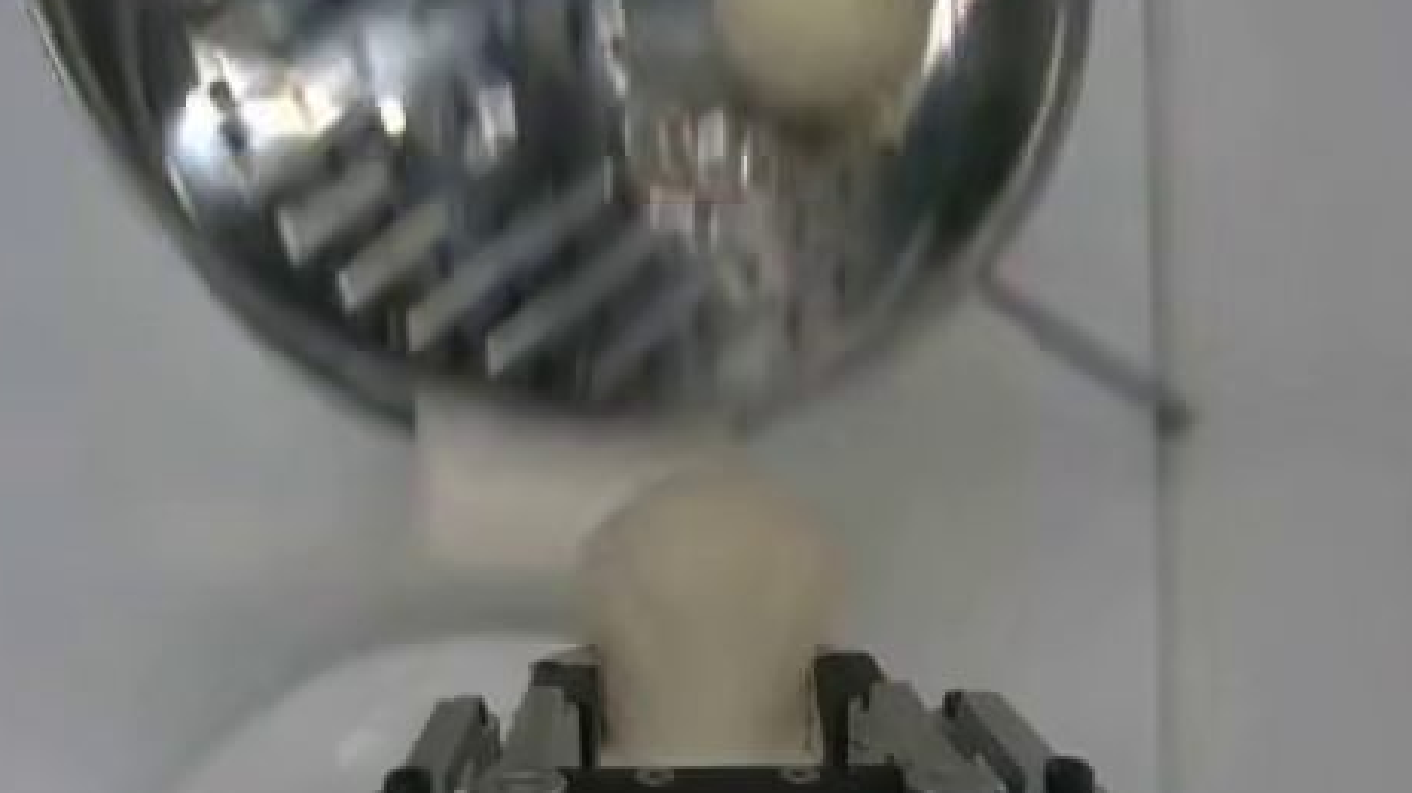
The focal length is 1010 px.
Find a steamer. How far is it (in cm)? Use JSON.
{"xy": [471, 227], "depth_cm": 32.6}
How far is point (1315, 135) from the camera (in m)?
0.550
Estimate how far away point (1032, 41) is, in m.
0.296
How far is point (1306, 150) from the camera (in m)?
0.549
